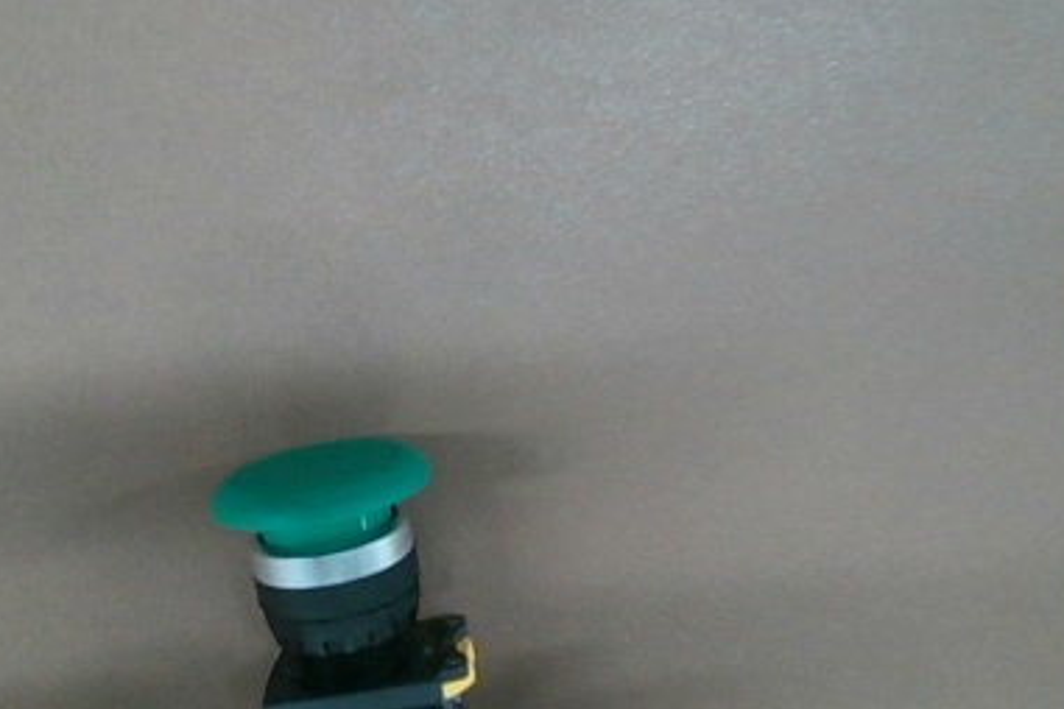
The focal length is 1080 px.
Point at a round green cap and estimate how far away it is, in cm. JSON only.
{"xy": [316, 498], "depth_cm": 19.2}
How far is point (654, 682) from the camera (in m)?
0.217
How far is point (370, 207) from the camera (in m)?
0.205
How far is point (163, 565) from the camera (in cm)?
21.1
